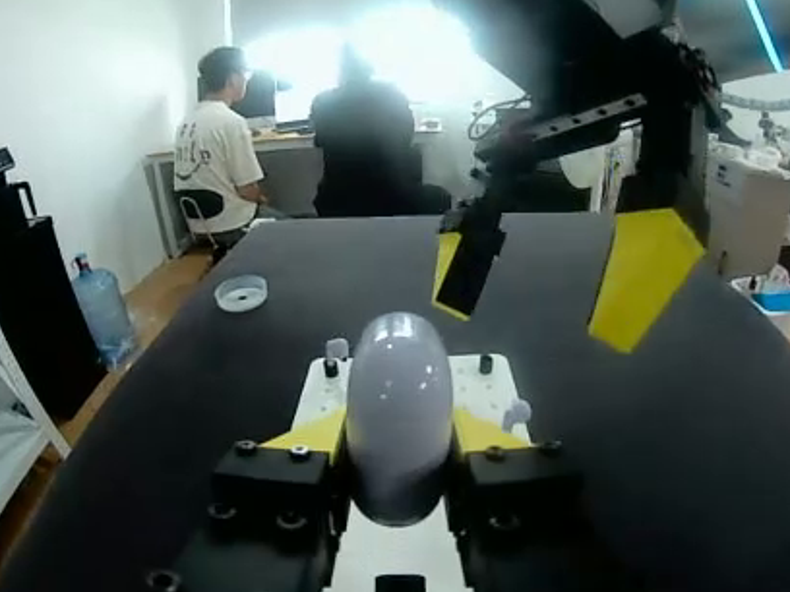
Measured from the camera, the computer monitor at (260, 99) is 231 cm away.
